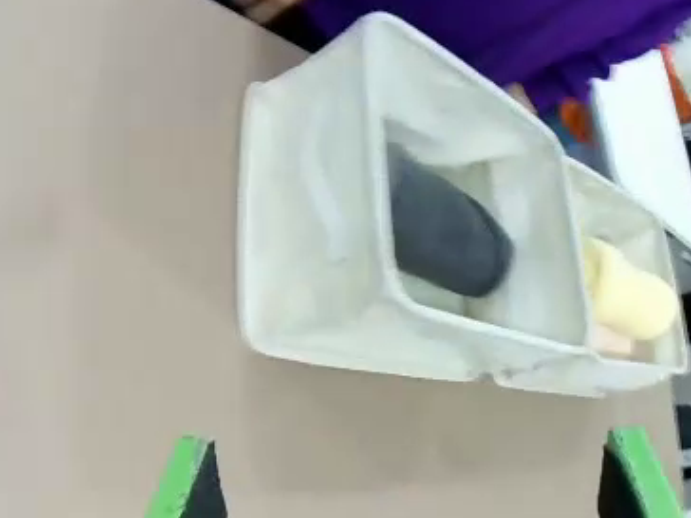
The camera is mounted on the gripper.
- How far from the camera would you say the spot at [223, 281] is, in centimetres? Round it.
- About 47 centimetres.
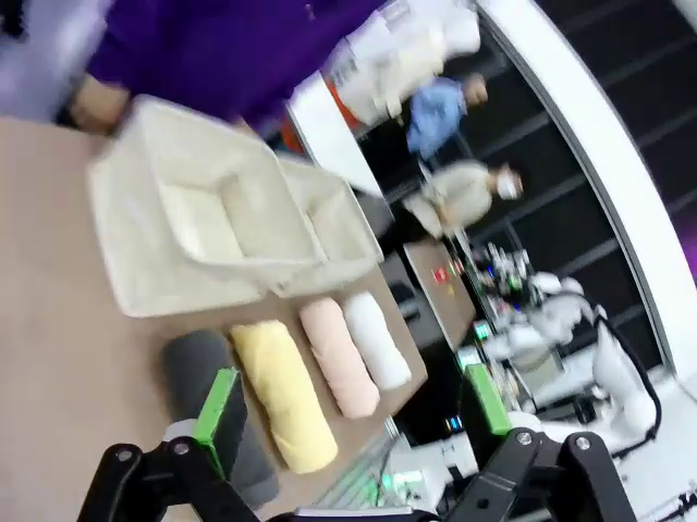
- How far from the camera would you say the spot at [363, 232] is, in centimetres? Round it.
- About 89 centimetres.
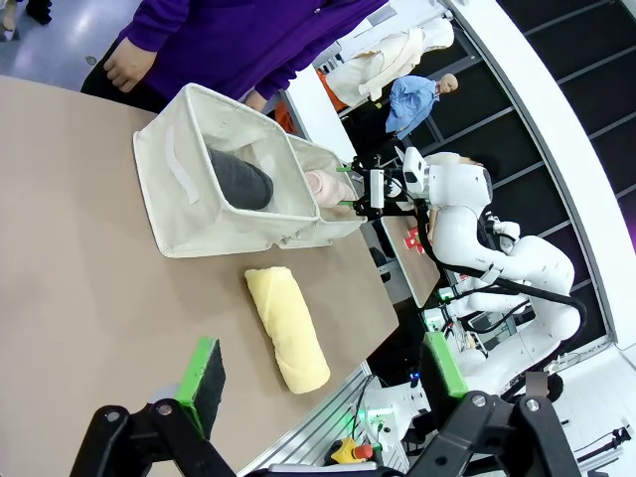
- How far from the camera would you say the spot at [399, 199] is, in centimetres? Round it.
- About 74 centimetres.
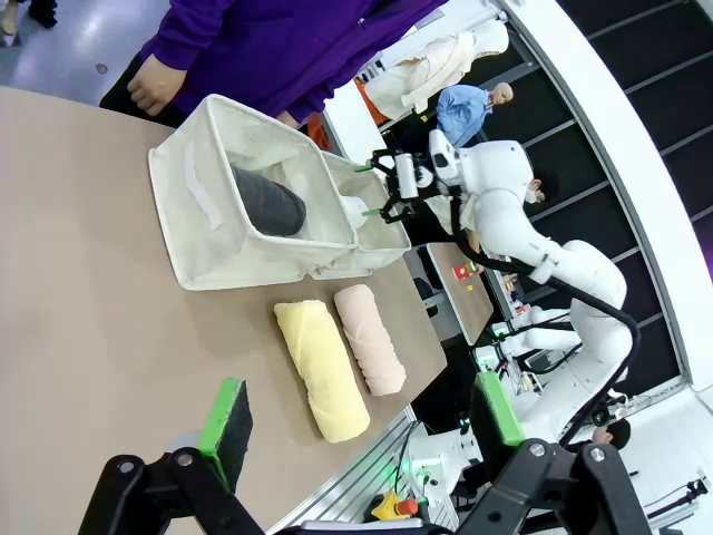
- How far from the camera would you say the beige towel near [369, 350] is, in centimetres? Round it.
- About 74 centimetres.
